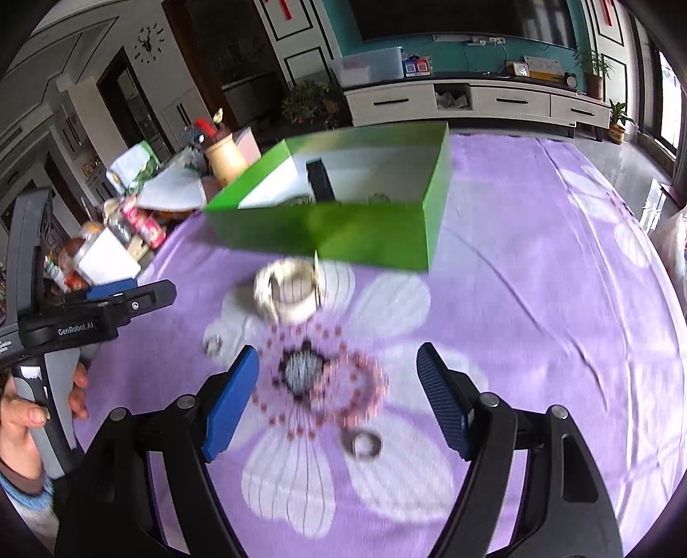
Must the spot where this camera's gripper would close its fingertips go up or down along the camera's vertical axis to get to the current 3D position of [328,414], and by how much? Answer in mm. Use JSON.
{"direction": "down", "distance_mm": 60}

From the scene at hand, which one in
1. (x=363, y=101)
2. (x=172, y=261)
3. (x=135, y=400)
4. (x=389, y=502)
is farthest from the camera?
(x=363, y=101)

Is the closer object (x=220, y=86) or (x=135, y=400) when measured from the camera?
(x=135, y=400)

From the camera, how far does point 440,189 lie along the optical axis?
0.239 m

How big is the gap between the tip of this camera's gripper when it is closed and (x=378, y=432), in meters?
0.075

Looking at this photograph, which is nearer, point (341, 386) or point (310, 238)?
point (341, 386)

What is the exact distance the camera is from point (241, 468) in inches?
6.08

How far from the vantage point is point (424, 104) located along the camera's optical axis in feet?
4.614

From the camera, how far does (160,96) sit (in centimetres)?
188.1

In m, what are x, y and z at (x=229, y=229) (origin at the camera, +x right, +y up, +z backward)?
(-0.139, 0.063, -0.311)

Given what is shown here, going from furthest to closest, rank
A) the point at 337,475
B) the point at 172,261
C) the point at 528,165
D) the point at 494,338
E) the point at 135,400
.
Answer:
the point at 172,261, the point at 528,165, the point at 135,400, the point at 494,338, the point at 337,475

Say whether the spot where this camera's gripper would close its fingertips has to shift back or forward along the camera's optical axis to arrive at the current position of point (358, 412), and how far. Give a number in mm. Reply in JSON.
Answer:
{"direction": "forward", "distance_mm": 38}

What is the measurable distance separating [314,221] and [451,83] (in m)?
1.811

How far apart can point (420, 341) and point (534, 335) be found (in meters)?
0.094

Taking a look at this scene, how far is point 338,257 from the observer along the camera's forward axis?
0.870 feet

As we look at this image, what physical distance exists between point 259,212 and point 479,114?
1.796 m

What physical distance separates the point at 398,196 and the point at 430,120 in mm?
1635

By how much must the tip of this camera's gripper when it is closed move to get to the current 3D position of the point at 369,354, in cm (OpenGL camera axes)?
(2.2, -2.1, -6.6)

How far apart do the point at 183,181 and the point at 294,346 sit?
476 millimetres

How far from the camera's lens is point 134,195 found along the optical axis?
0.412 meters

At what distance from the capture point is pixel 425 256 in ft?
0.701

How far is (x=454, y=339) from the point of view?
18.2 centimetres

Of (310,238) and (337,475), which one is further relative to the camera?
(310,238)

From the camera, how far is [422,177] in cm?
33.3

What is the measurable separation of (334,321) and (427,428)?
11.7 cm

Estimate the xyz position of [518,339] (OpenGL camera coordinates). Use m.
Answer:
(0.135, -0.046, -0.163)

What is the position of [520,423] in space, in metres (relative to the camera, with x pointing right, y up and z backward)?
(0.058, -0.046, -0.060)
